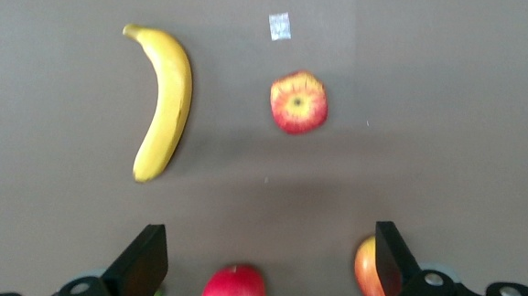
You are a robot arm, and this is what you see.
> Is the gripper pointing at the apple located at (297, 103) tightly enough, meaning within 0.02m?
no
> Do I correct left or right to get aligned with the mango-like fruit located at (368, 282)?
right
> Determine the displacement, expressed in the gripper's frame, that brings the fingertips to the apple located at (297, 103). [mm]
12mm to the right, then 32mm up, then 260mm forward
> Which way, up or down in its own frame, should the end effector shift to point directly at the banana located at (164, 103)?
up
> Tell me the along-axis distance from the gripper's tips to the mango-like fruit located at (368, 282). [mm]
229mm
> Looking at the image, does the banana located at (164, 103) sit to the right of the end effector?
no
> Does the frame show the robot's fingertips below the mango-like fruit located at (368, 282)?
no
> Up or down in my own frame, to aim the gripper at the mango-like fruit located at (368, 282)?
down
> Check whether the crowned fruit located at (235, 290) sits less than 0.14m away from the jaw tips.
no
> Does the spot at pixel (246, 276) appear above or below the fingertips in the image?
below
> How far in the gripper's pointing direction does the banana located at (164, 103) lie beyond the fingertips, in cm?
24.9cm
